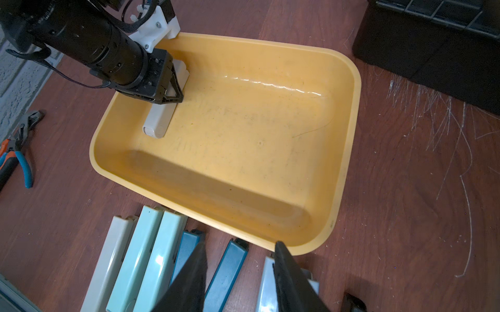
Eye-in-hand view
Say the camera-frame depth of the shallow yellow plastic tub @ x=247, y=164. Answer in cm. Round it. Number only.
28
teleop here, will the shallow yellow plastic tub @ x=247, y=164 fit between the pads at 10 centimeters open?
no
